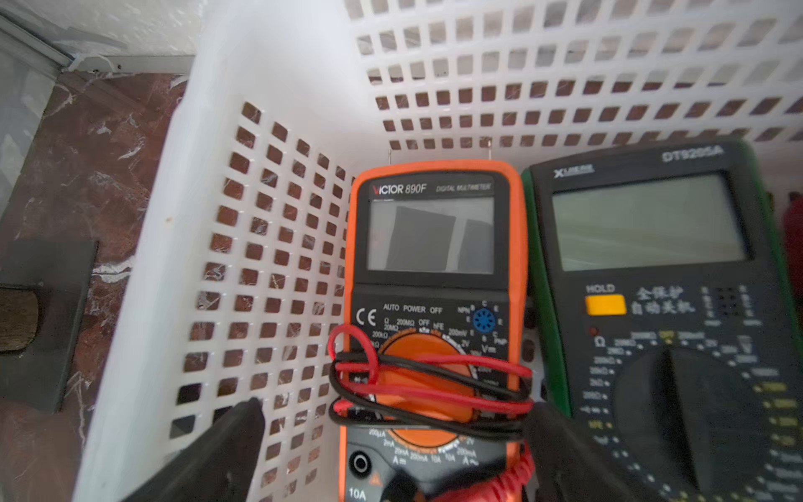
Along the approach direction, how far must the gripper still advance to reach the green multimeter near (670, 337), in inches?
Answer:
0.8 in
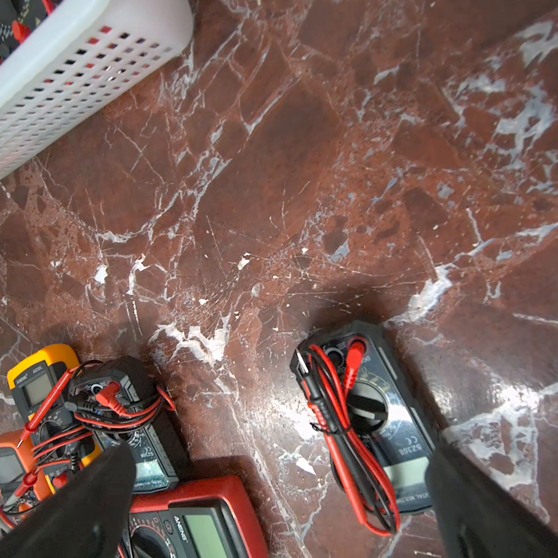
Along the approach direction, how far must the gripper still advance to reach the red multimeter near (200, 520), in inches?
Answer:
3.5 in
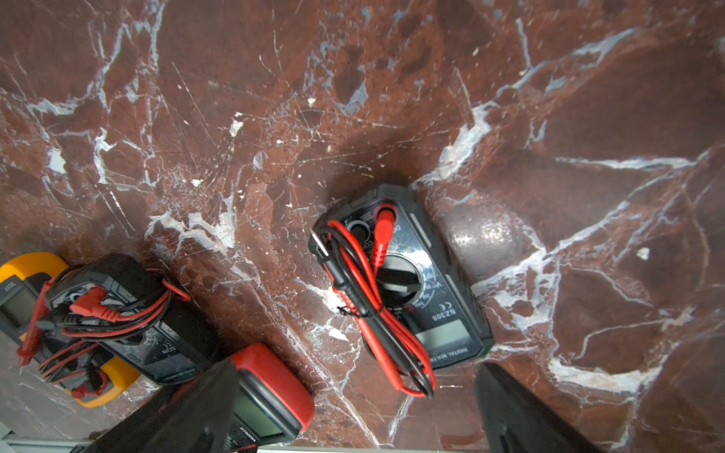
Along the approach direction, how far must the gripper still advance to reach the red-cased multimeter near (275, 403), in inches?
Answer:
2.6 in
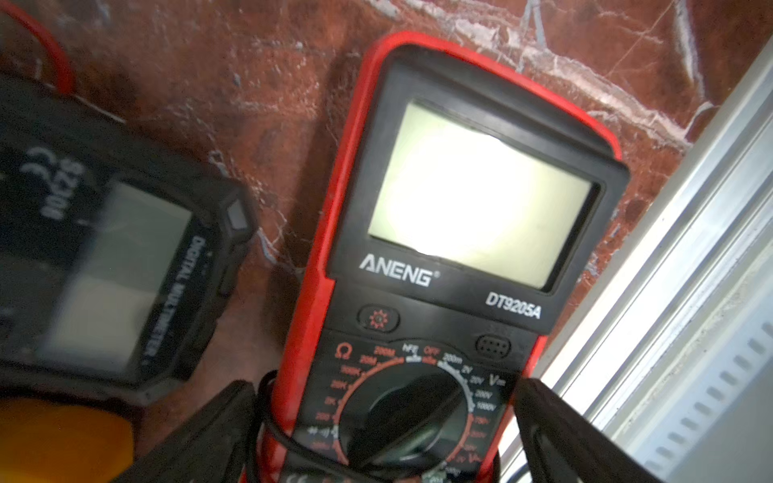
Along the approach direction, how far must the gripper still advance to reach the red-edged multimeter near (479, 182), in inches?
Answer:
0.4 in
